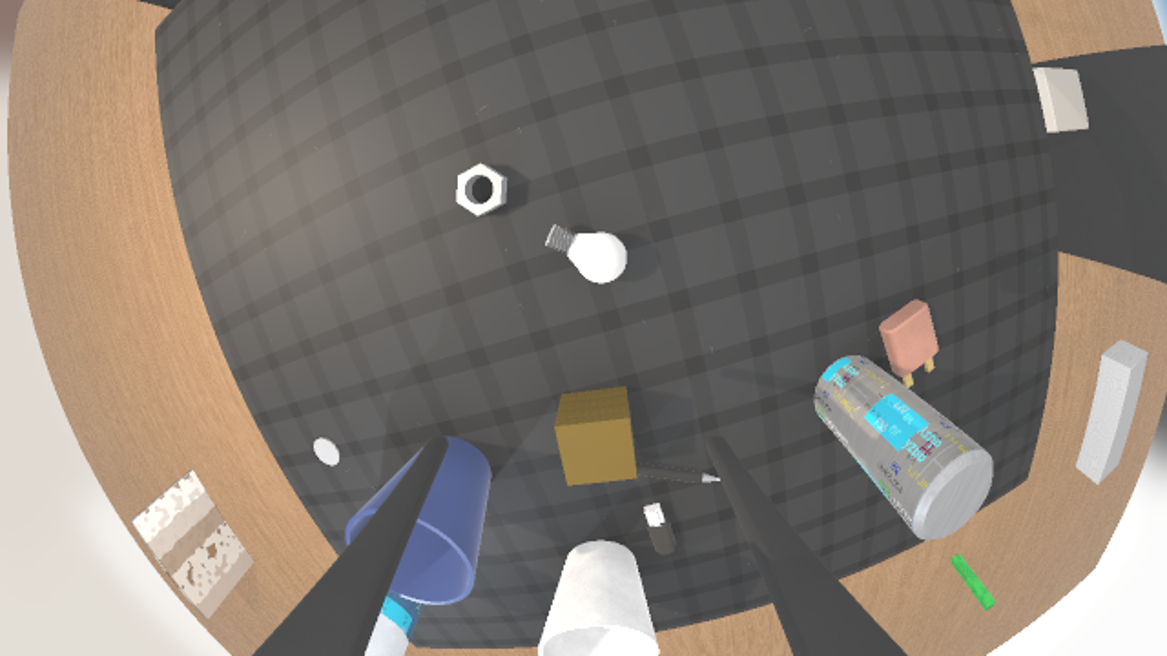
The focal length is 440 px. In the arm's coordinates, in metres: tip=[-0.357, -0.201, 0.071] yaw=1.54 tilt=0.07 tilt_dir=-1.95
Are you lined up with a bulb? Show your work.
Bulb: at (591, 252)
Going straight down, the gripper lands at: (589, 335)
Offset right in the image ≈ 0.001 m
Offset up in the image ≈ 0.054 m
Image right, in the arm's axes = (cos(yaw), sin(yaw)) = (cos(1.54), sin(1.54)) = (0.031, 1.000)
Image up, in the arm's axes = (-sin(yaw), cos(yaw)) = (-1.000, 0.031)
Move = offset right × image right + offset up × image up = 0.001 × (0.031, 1.000) + 0.054 × (-1.000, 0.031) = (-0.054, 0.003) m
Target = tip + move = (-0.357, -0.201) + (-0.054, 0.003) = (-0.411, -0.198) m
Length of the move = √((-0.054)² + 0.003²) = 0.054 m
Lined up (within 0.02 m)? 0.054 ≥ 0.02, so no
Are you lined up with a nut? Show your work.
Nut: at (469, 183)
Going straight down, the gripper lands at: (589, 335)
Offset right in the image ≈ -0.068 m
Offset up in the image ≈ 0.093 m
Image right, in the arm's axes = (cos(yaw), sin(yaw)) = (cos(1.54), sin(1.54)) = (0.031, 1.000)
Image up, in the arm's axes = (-sin(yaw), cos(yaw)) = (-1.000, 0.031)
Move = offset right × image right + offset up × image up = -0.068 × (0.031, 1.000) + 0.093 × (-1.000, 0.031) = (-0.095, -0.065) m
Target = tip + move = (-0.357, -0.201) + (-0.095, -0.065) = (-0.452, -0.266) m
Length of the move = √((-0.095)² + (-0.065)²) = 0.115 m
Lined up (within 0.02 m)? 0.115 ≥ 0.02, so no
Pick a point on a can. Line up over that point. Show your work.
Can: at (905, 447)
Going straight down, the gripper lands at: (589, 335)
Offset right in the image ≈ 0.157 m
Offset up in the image ≈ -0.021 m
Image right, in the arm's axes = (cos(yaw), sin(yaw)) = (cos(1.54), sin(1.54)) = (0.031, 1.000)
Image up, in the arm's axes = (-sin(yaw), cos(yaw)) = (-1.000, 0.031)
Move = offset right × image right + offset up × image up = 0.157 × (0.031, 1.000) + (-0.021) × (-1.000, 0.031) = (0.026, 0.156) m
Target = tip + move = (-0.357, -0.201) + (0.026, 0.156) = (-0.331, -0.045) m
Length of the move = √(0.026² + 0.156²) = 0.158 m
Lined up to begin with (within 0.02 m)? 0.158 ≥ 0.02, so no
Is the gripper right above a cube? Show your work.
Cube: at (595, 436)
Going straight down, the gripper lands at: (589, 335)
Offset right in the image ≈ 0.005 m
Offset up in the image ≈ -0.045 m
Image right, in the arm's axes = (cos(yaw), sin(yaw)) = (cos(1.54), sin(1.54)) = (0.031, 1.000)
Image up, in the arm's axes = (-sin(yaw), cos(yaw)) = (-1.000, 0.031)
Move = offset right × image right + offset up × image up = 0.005 × (0.031, 1.000) + (-0.045) × (-1.000, 0.031) = (0.045, 0.004) m
Target = tip + move = (-0.357, -0.201) + (0.045, 0.004) = (-0.312, -0.197) m
Length of the move = √(0.045² + 0.004²) = 0.045 m
Lined up (within 0.02 m)? 0.045 ≥ 0.02, so no
